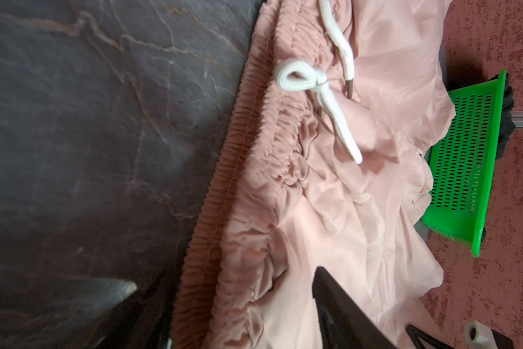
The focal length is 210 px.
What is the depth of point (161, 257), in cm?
9.4
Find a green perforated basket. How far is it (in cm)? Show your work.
Position in the image: (463, 157)
Endpoints: (449, 238), (474, 85)
Span in pixels = √((474 - 449)² + (238 - 85)²) = 155 px
Actual span ≈ 31.8 cm
Depth = focal length · actual span / span in pixels = 210 · 31.8 / 155 = 43.1 cm
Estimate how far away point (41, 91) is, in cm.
6.4
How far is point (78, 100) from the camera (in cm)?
7.0
